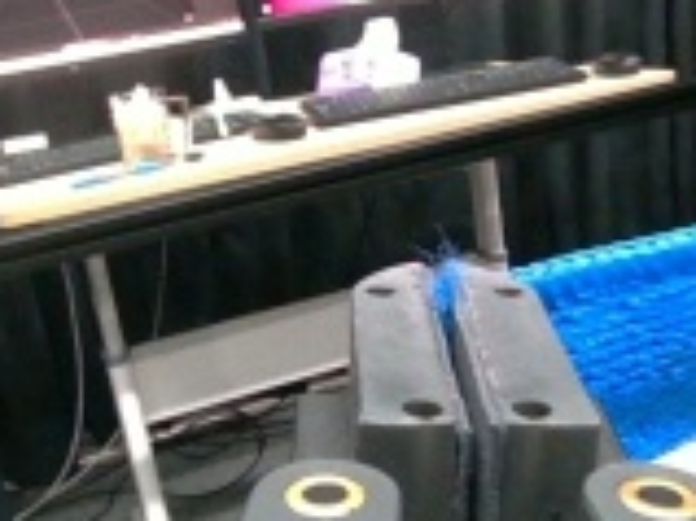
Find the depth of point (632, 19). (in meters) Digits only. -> 2.47
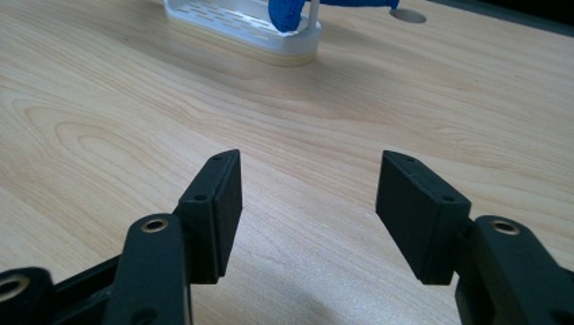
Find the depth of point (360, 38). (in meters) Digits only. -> 0.32
